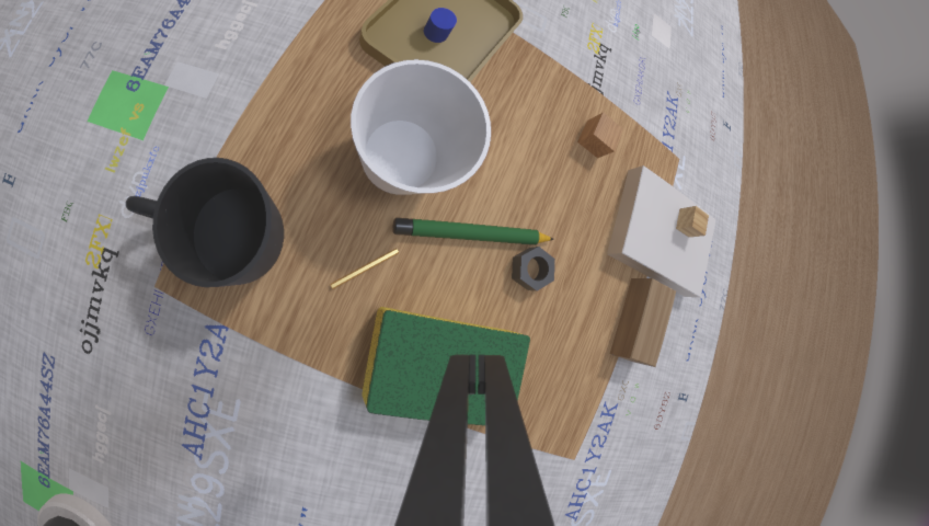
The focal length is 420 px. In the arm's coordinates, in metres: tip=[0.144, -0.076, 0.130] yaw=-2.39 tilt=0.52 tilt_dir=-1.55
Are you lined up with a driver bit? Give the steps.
Driver bit: at (364, 269)
Going straight down, the gripper lands at: (399, 318)
Error right in the picture ≈ -0.021 m
Error up in the picture ≈ 0.035 m
Picture right, in the arm's axes = (cos(yaw), sin(yaw)) = (cos(-2.39), sin(-2.39)) = (-0.731, -0.683)
Picture up, in the arm's axes = (-sin(yaw), cos(yaw)) = (0.683, -0.731)
Move = error right × picture right + error up × picture up = -0.021 × (-0.731, -0.683) + 0.035 × (0.683, -0.731) = (0.039, -0.011) m
Goal = tip + move = (0.144, -0.076) + (0.039, -0.011) = (0.183, -0.087) m
Length of the move = √(0.039² + (-0.011)²) = 0.041 m
Lined up (within 0.02 m)? 0.041 ≥ 0.02, so no
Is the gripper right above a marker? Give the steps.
Marker: at (468, 231)
Going straight down, the gripper lands at: (399, 318)
Error right in the picture ≈ 0.059 m
Error up in the picture ≈ 0.064 m
Picture right, in the arm's axes = (cos(yaw), sin(yaw)) = (cos(-2.39), sin(-2.39)) = (-0.731, -0.683)
Picture up, in the arm's axes = (-sin(yaw), cos(yaw)) = (0.683, -0.731)
Move = error right × picture right + error up × picture up = 0.059 × (-0.731, -0.683) + 0.064 × (0.683, -0.731) = (0.001, -0.087) m
Goal = tip + move = (0.144, -0.076) + (0.001, -0.087) = (0.145, -0.163) m
Length of the move = √(0.001² + (-0.087)²) = 0.087 m
Lined up (within 0.02 m)? 0.087 ≥ 0.02, so no
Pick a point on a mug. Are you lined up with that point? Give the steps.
Mug: at (214, 224)
Going straight down, the gripper lands at: (399, 318)
Error right in the picture ≈ -0.137 m
Error up in the picture ≈ 0.065 m
Picture right, in the arm's axes = (cos(yaw), sin(yaw)) = (cos(-2.39), sin(-2.39)) = (-0.731, -0.683)
Picture up, in the arm's axes = (-sin(yaw), cos(yaw)) = (0.683, -0.731)
Move = error right × picture right + error up × picture up = -0.137 × (-0.731, -0.683) + 0.065 × (0.683, -0.731) = (0.145, 0.046) m
Goal = tip + move = (0.144, -0.076) + (0.145, 0.046) = (0.289, -0.030) m
Length of the move = √(0.145² + 0.046²) = 0.152 m
Lined up (within 0.02 m)? 0.152 ≥ 0.02, so no
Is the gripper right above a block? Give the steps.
Block: at (643, 321)
Going straight down, the gripper lands at: (399, 318)
Error right in the picture ≈ 0.225 m
Error up in the picture ≈ -0.012 m
Picture right, in the arm's axes = (cos(yaw), sin(yaw)) = (cos(-2.39), sin(-2.39)) = (-0.731, -0.683)
Picture up, in the arm's axes = (-sin(yaw), cos(yaw)) = (0.683, -0.731)
Move = error right × picture right + error up × picture up = 0.225 × (-0.731, -0.683) + (-0.012) × (0.683, -0.731) = (-0.173, -0.145) m
Goal = tip + move = (0.144, -0.076) + (-0.173, -0.145) = (-0.029, -0.221) m
Length of the move = √((-0.173)² + (-0.145)²) = 0.226 m
Lined up (within 0.02 m)? 0.226 ≥ 0.02, so no
